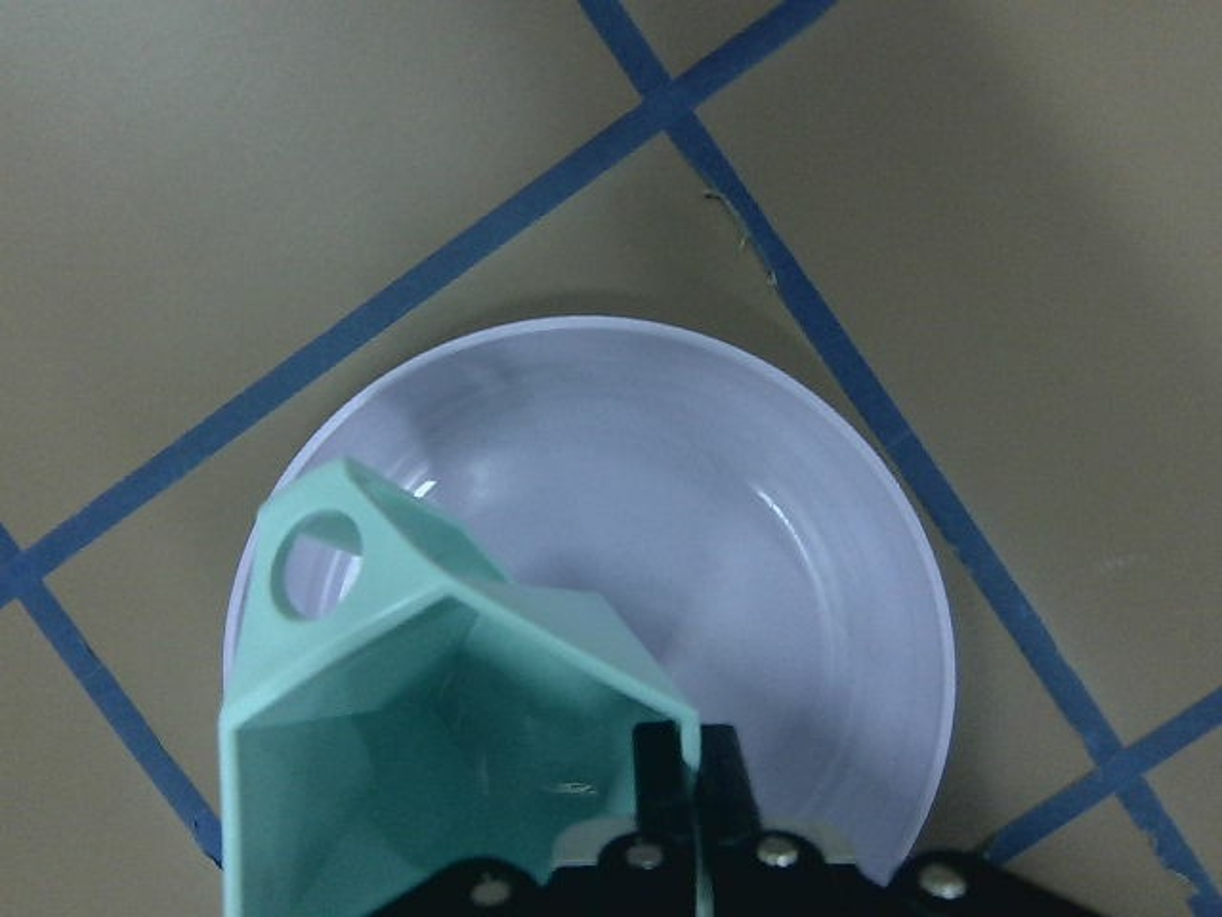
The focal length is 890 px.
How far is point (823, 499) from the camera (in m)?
0.25
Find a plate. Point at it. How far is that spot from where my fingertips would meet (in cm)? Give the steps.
Where the fingertips would meet: at (684, 779), depth ≈ 16.0 cm
Plate: at (634, 463), depth ≈ 25.8 cm
Ahead = object depth - fingertip depth = 25.8 - 16.0 = 9.8 cm
Right of the fingertips ≈ -0.7 cm
Down from the fingertips ≈ -5.7 cm
Straight-line distance = √(ahead² + right² + down²) = √(9.8² + (-0.7)² + (-5.7)²) = 11.4 cm
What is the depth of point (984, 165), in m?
0.25
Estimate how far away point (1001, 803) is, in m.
0.27
